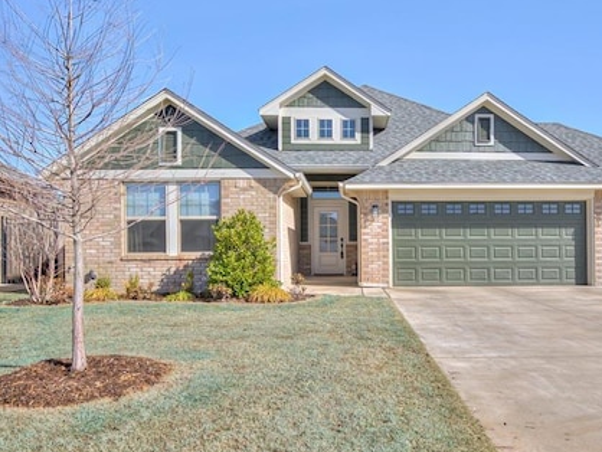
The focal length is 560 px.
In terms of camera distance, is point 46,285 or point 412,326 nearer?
point 412,326

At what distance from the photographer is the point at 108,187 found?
20.6 ft

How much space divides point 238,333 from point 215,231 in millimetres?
4703

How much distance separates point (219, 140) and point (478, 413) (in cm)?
1029

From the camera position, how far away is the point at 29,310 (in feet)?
37.7

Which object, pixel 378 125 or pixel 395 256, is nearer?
pixel 395 256

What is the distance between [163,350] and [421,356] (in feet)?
10.8

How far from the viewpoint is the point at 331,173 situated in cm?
1760

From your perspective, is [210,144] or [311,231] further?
[311,231]

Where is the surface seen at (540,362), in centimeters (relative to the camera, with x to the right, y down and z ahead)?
(293, 166, 662)

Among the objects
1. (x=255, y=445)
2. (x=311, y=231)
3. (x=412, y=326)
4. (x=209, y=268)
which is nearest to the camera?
(x=255, y=445)

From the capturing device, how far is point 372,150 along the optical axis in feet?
59.5

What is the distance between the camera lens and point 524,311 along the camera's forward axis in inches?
415

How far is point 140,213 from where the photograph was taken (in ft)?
46.3

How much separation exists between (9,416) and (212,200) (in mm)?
9171

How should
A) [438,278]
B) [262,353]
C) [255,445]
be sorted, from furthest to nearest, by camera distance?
[438,278] → [262,353] → [255,445]

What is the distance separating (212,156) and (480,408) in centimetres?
996

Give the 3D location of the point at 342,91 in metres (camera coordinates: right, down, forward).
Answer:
(1.36, -4.45, 18.11)

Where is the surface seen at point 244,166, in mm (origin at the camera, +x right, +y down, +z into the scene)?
(-1374, -1480, 13793)

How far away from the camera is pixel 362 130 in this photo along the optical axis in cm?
1823

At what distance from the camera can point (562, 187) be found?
565 inches

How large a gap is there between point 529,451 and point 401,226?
1136cm

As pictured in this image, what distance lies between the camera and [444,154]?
53.2 ft
